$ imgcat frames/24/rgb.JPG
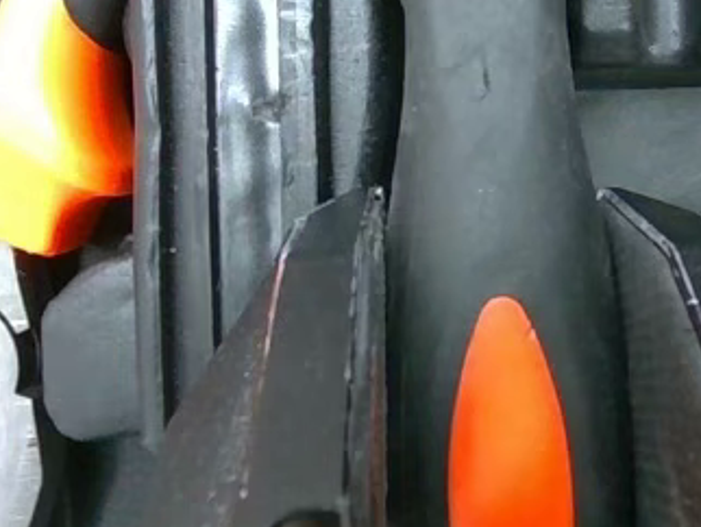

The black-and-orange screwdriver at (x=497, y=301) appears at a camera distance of 83 mm.
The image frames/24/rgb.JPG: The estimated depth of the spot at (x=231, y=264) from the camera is 99 mm.
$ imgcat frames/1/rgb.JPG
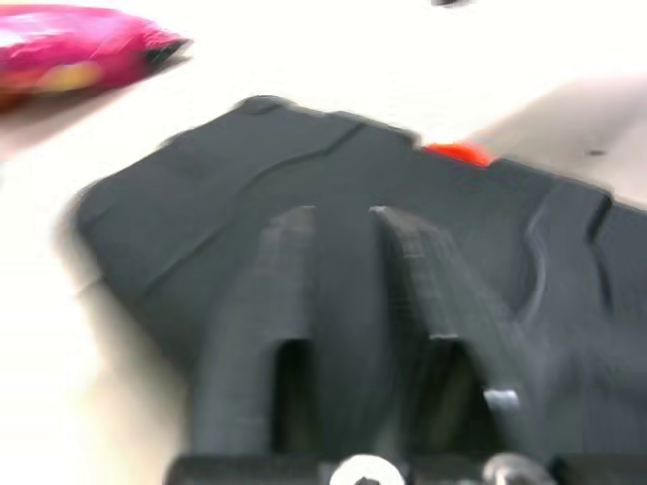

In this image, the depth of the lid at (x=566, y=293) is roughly 107 mm.
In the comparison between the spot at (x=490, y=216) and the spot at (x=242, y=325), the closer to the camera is the spot at (x=242, y=325).
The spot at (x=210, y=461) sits 43 mm from the camera.
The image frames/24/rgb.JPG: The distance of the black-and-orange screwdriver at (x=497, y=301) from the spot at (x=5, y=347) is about 64 mm.
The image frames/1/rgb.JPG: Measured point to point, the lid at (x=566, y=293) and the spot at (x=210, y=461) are 102 mm apart.
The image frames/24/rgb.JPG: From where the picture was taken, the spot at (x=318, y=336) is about 71 mm away.
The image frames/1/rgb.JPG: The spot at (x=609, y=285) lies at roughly 112 mm from the camera.
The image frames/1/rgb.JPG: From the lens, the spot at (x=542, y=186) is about 143 mm away.
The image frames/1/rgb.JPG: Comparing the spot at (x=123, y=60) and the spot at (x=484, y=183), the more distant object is the spot at (x=123, y=60).
